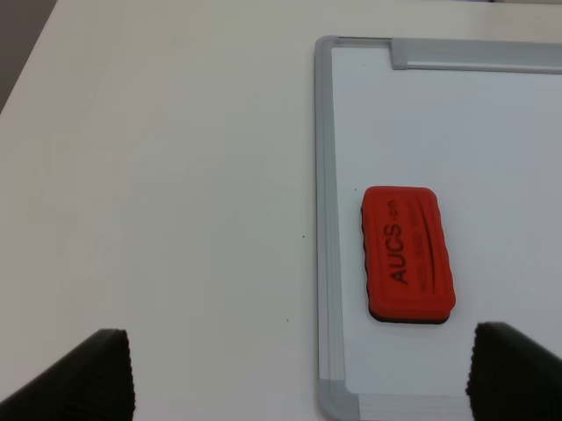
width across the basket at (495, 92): no basket in view
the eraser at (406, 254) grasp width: 59 millimetres
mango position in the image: not visible
